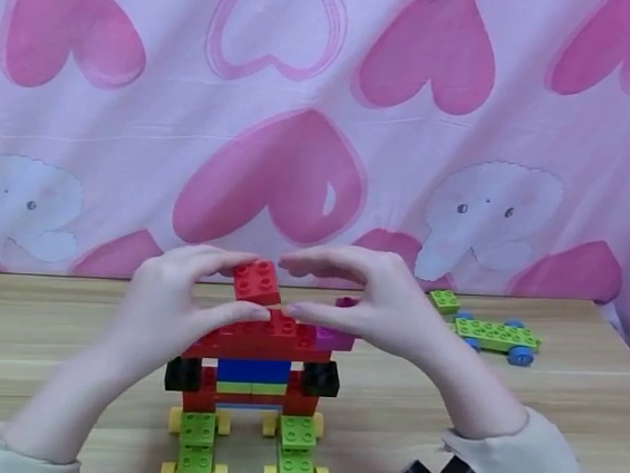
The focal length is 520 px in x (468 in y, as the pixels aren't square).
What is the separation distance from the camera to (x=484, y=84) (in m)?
0.601

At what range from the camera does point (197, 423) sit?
47.4 cm

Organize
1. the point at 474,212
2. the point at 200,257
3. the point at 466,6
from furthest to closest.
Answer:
the point at 474,212
the point at 466,6
the point at 200,257

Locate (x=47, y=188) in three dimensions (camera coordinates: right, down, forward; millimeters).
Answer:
(-328, -65, 607)

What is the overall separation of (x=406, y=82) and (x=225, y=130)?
211 mm

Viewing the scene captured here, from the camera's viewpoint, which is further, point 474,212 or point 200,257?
point 474,212

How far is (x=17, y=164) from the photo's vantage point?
58.4 centimetres

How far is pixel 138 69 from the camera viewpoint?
1.741 feet

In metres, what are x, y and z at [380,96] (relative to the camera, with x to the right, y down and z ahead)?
(0.072, -0.174, 0.594)

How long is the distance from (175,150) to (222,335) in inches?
11.32

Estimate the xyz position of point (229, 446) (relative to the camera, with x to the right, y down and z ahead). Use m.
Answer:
(-0.088, 0.237, 0.524)

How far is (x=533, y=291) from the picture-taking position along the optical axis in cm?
79.2

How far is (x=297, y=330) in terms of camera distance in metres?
0.425

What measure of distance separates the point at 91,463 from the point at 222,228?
1.091 ft

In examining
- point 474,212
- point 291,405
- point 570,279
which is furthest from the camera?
point 570,279

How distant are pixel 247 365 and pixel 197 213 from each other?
0.276 meters

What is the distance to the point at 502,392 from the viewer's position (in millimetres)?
359

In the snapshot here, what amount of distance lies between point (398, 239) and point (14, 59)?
1.686 ft

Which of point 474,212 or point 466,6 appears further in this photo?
point 474,212

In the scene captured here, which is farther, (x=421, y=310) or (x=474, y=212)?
(x=474, y=212)

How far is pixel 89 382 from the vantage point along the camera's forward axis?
313mm

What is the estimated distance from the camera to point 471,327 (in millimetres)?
687

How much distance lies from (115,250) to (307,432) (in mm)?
371
